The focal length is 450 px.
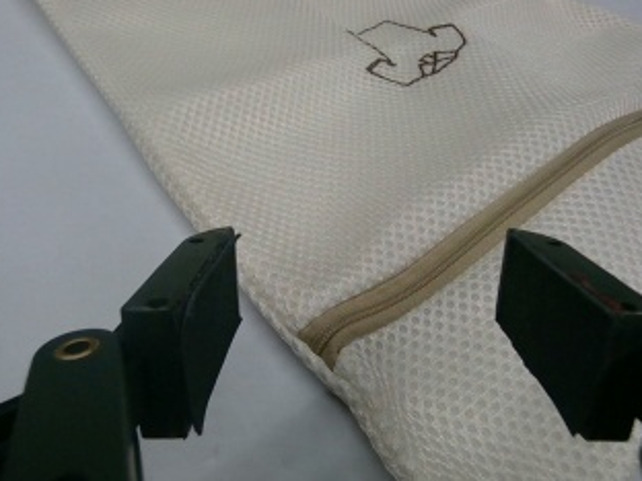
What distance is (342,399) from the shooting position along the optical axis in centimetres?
11.9

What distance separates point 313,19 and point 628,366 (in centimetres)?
26.4

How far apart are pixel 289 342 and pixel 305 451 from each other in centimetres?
3.0

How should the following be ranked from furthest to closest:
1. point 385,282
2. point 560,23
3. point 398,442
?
point 560,23 → point 385,282 → point 398,442

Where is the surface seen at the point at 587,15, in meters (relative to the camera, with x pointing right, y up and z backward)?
(0.180, 0.152, -0.295)

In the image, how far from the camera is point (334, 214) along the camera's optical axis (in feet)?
0.569

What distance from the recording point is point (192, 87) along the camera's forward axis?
0.221 m

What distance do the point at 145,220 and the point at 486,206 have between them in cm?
13.1

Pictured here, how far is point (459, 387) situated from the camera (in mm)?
117

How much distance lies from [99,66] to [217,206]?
11.9cm

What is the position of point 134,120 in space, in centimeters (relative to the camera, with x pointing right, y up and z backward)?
(-8.5, 5.5, -20.5)

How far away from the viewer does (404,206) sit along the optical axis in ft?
0.558

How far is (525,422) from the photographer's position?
0.112 metres

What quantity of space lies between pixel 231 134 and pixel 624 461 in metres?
0.180

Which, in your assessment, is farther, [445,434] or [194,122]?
[194,122]

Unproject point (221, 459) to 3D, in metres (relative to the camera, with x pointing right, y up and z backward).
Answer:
(-0.027, -0.060, -0.122)

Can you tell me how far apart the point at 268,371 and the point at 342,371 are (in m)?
0.029

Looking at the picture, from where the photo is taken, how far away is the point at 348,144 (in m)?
0.204

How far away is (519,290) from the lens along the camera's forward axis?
0.089 metres

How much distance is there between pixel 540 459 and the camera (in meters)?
0.106

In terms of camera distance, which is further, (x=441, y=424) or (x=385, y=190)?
(x=385, y=190)

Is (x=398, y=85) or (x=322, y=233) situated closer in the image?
(x=322, y=233)

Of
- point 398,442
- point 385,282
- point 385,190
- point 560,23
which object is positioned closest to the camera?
point 398,442
